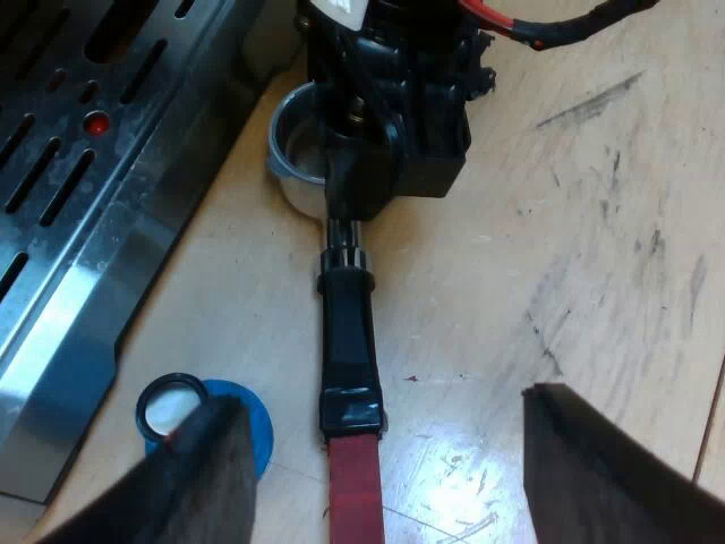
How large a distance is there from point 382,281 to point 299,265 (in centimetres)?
4.0

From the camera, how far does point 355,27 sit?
211 millimetres

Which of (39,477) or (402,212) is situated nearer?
(39,477)

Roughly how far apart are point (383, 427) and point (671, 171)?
0.642ft

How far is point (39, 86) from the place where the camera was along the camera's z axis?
289 millimetres

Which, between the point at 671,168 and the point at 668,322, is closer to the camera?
the point at 668,322

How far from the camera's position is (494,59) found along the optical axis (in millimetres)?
368

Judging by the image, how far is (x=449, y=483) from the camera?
284 mm

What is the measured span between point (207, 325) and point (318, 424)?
2.67 inches

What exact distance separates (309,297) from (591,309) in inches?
5.07

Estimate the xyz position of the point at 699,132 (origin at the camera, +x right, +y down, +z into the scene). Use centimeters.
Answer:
(16.6, -8.0, 35.1)

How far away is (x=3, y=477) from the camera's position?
0.243 meters

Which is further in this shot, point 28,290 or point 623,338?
point 623,338

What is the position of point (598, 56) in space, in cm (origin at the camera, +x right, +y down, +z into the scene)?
(12.1, -12.5, 37.0)

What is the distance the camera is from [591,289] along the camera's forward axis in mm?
318

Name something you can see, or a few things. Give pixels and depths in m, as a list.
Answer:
- metal holder (297, 142): 0.326 m
- blue tamper (262, 428): 0.279 m
- espresso machine (80, 169): 0.277 m

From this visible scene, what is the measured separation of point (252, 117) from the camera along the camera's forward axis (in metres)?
0.350

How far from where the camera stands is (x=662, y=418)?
0.970ft
